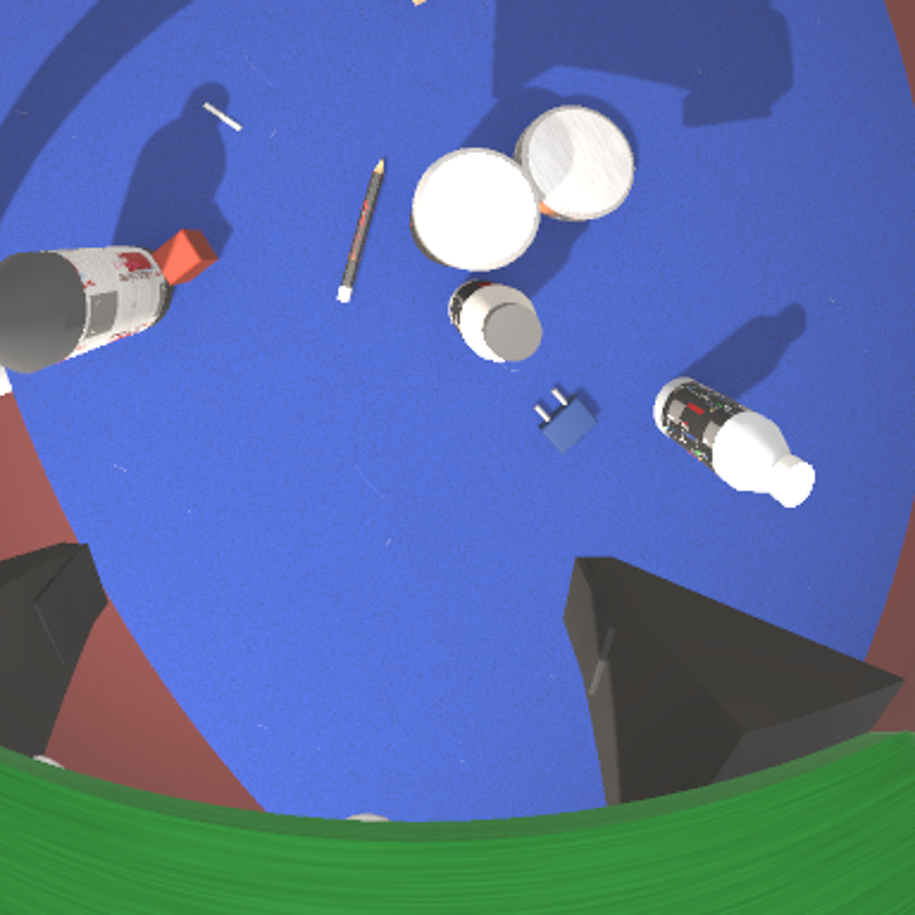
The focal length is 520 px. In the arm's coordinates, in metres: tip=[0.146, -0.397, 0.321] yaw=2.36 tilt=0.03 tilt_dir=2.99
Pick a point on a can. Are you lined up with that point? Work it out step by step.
Can: pixel (475, 210)
Spot straight below the gripper: (376, 345)
Gap right in the picture: about 0.056 m
Gap up in the picture: about 0.092 m
Picture right, in the arm's axes = (cos(yaw), sin(yaw)) = (cos(2.36), sin(2.36)) = (-0.710, 0.704)
Picture up, in the arm's axes = (-sin(yaw), cos(yaw)) = (-0.704, -0.710)
Move = gap right * picture right + gap up * picture up = 0.056 * (-0.710, 0.704) + 0.092 * (-0.704, -0.710) = (-0.105, -0.026) m
Goal = tip + move = (0.146, -0.397) + (-0.105, -0.026) = (0.041, -0.423) m
Length of the move = sqrt((-0.105)^2 + (-0.026)^2) = 0.108 m
Lined up (within 0.02 m)? 0.108 >= 0.02, so no
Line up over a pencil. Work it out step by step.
Pencil: pixel (360, 232)
Spot straight below the gripper: (376, 345)
Gap right in the picture: about -0.010 m
Gap up in the picture: about 0.086 m
Picture right, in the arm's axes = (cos(yaw), sin(yaw)) = (cos(2.36), sin(2.36)) = (-0.710, 0.704)
Picture up, in the arm's axes = (-sin(yaw), cos(yaw)) = (-0.704, -0.710)
Move = gap right * picture right + gap up * picture up = -0.010 * (-0.710, 0.704) + 0.086 * (-0.704, -0.710) = (-0.053, -0.068) m
Goal = tip + move = (0.146, -0.397) + (-0.053, -0.068) = (0.093, -0.465) m
Length of the move = sqrt((-0.053)^2 + (-0.068)^2) = 0.086 m
Lined up before the move (within 0.02 m)? 0.086 >= 0.02, so no
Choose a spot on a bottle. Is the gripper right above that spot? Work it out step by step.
Bottle: pixel (501, 325)
Spot straight below the gripper: (376, 345)
Gap right in the picture: about 0.070 m
Gap up in the picture: about 0.033 m
Picture right, in the arm's axes = (cos(yaw), sin(yaw)) = (cos(2.36), sin(2.36)) = (-0.710, 0.704)
Picture up, in the arm's axes = (-sin(yaw), cos(yaw)) = (-0.704, -0.710)
Move = gap right * picture right + gap up * picture up = 0.070 * (-0.710, 0.704) + 0.033 * (-0.704, -0.710) = (-0.073, 0.026) m
Goal = tip + move = (0.146, -0.397) + (-0.073, 0.026) = (0.073, -0.371) m
Length of the move = sqrt((-0.073)^2 + 0.026^2) = 0.077 m
Lined up (within 0.02 m)? 0.077 >= 0.02, so no
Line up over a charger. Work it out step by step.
Charger: pixel (565, 422)
Spot straight below the gripper: (376, 345)
Gap right in the picture: about 0.149 m
Gap up in the picture: about -0.056 m
Picture right, in the arm's axes = (cos(yaw), sin(yaw)) = (cos(2.36), sin(2.36)) = (-0.710, 0.704)
Picture up, in the arm's axes = (-sin(yaw), cos(yaw)) = (-0.704, -0.710)
Move = gap right * picture right + gap up * picture up = 0.149 * (-0.710, 0.704) + (-0.056) * (-0.704, -0.710) = (-0.066, 0.145) m
Goal = tip + move = (0.146, -0.397) + (-0.066, 0.145) = (0.080, -0.252) m
Length of the move = sqrt((-0.066)^2 + 0.145^2) = 0.159 m
Lined up before the move (within 0.02 m)? 0.159 >= 0.02, so no
